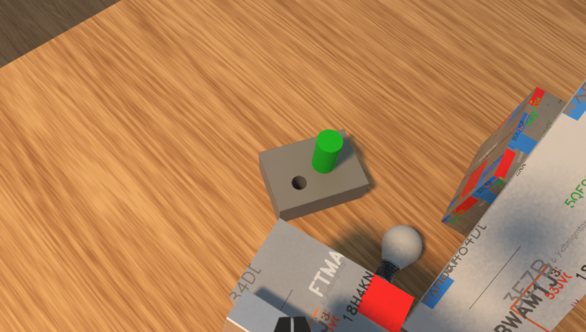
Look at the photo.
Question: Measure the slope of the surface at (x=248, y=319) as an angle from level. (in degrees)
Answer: 19

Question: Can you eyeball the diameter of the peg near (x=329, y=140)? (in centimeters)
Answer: 2

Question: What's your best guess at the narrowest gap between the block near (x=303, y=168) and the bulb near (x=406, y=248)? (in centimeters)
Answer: 4

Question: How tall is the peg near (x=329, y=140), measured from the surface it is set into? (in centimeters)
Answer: 4

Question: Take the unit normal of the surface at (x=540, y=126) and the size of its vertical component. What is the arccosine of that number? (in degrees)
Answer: 0

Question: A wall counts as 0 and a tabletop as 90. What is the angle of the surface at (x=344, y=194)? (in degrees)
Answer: 1

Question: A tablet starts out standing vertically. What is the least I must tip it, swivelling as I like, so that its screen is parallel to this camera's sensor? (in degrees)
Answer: 64

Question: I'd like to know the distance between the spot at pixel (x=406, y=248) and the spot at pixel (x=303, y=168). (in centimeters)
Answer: 11

